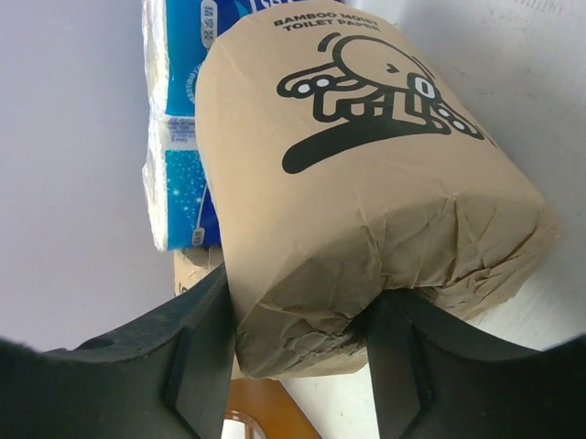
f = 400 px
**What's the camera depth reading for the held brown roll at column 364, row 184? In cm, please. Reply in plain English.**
Looks like 9.7 cm.

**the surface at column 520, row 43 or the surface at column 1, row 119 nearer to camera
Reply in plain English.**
The surface at column 520, row 43 is the nearer one.

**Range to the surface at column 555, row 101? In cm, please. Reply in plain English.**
I'd estimate 12.9 cm.

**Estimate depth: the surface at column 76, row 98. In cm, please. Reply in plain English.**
Close to 33.6 cm.

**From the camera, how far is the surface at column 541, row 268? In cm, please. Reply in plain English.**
Close to 13.7 cm.

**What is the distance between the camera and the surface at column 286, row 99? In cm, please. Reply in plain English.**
Looks like 12.4 cm.

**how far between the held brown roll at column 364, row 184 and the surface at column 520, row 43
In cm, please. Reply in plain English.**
Approximately 9.5 cm.

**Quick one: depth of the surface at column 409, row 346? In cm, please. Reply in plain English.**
Estimated at 7.7 cm.

